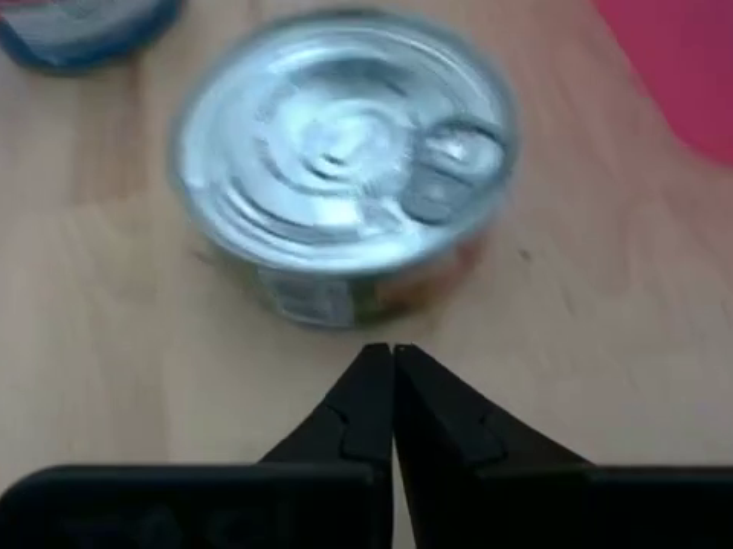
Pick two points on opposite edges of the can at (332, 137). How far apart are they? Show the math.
Actual size ≈ 8.5 cm
Edge pixels: (240, 45), (467, 272)
Size in the image = sqrt((467 - 240)^2 + (272 - 45)^2) = 321 px
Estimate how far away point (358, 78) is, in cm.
12.4
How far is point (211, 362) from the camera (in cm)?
13.3
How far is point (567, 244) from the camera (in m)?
0.141
